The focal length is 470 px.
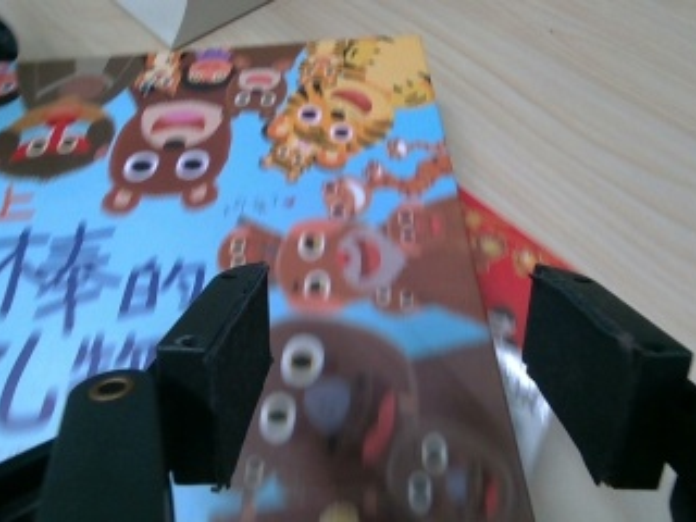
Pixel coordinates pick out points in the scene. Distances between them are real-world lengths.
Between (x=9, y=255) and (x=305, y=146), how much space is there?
101 mm

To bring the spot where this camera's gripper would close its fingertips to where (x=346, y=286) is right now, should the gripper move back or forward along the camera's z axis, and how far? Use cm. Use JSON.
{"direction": "forward", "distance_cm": 2.7}

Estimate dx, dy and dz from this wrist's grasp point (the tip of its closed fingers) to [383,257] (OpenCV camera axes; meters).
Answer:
(0.001, -0.007, 0.032)

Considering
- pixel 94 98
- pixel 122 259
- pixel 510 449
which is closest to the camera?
pixel 510 449

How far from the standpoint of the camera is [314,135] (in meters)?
0.17

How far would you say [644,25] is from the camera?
252 mm

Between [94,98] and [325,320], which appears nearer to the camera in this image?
[325,320]

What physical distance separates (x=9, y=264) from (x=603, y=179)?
0.730 feet

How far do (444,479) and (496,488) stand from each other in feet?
0.04

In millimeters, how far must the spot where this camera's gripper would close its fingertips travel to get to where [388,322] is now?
24

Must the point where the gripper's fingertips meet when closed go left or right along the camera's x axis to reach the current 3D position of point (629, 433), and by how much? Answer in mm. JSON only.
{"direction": "right", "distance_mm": 30}

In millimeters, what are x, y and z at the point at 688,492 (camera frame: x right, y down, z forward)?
(45, 31, 62)

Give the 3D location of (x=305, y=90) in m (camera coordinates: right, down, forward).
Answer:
(-0.016, -0.066, 0.184)

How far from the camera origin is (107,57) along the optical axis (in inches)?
7.74

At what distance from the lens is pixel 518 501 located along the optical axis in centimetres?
11.0

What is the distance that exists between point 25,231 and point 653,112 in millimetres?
263

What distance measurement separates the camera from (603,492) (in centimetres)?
13.8

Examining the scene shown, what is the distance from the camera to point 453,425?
0.389 feet

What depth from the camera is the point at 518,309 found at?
15.7 cm

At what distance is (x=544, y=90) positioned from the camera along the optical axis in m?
0.23

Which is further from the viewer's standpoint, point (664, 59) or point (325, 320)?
point (664, 59)

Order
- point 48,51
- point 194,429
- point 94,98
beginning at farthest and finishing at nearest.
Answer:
point 48,51
point 94,98
point 194,429

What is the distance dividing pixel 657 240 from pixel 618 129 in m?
0.06

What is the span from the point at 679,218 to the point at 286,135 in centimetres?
15.8

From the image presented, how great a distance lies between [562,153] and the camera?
20.8cm

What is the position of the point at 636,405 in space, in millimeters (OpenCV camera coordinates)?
(40, 20, 64)
